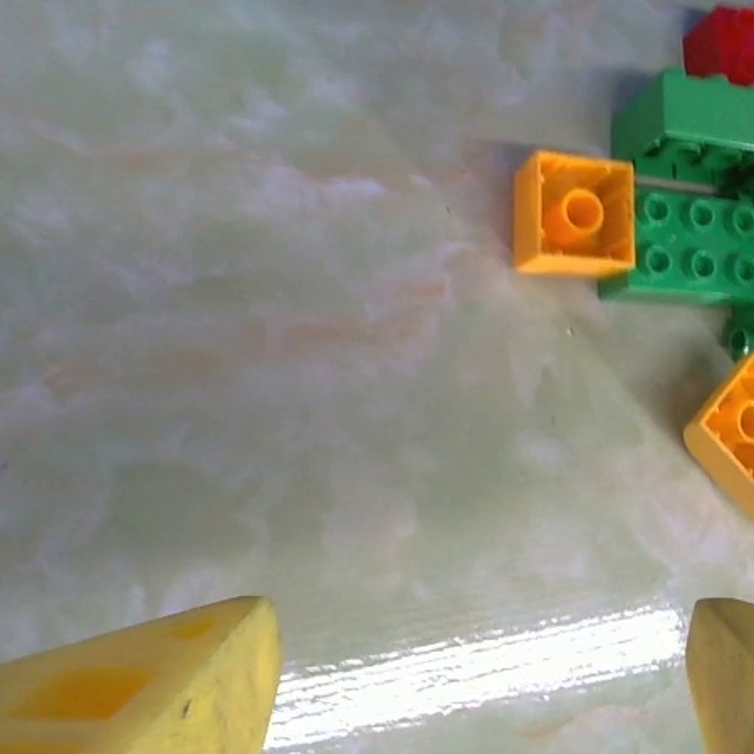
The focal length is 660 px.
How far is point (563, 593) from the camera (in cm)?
20.5
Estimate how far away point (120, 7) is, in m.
0.180
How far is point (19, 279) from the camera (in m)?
0.168
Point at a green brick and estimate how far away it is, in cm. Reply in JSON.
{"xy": [694, 237], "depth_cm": 20.6}
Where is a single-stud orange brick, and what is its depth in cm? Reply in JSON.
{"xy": [573, 225], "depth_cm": 19.3}
